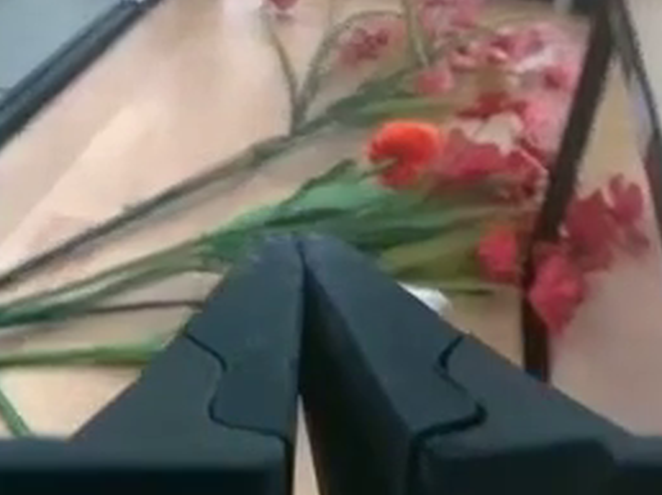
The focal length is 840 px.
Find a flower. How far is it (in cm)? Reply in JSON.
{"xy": [404, 150], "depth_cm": 42.0}
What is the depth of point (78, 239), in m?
0.390
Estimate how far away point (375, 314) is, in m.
0.079
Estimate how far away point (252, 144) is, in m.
0.452
